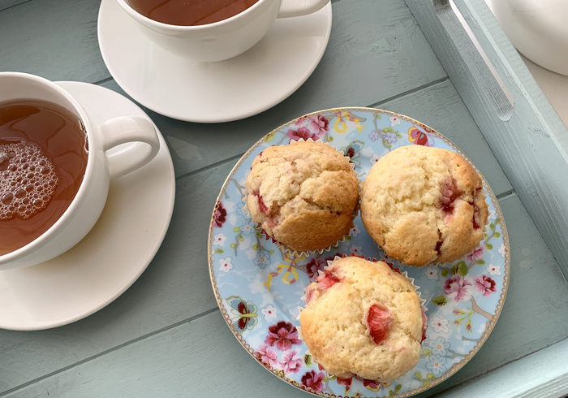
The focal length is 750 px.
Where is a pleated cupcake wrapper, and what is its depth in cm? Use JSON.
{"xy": [367, 259], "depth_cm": 43.6}
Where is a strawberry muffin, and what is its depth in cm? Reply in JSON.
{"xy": [363, 321], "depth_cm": 39.1}
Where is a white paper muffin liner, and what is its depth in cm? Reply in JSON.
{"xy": [307, 252], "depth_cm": 44.1}
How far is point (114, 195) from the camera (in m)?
0.441
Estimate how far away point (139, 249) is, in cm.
42.8
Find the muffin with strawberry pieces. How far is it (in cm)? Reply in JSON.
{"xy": [424, 205], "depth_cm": 40.8}
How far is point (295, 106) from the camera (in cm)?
47.9
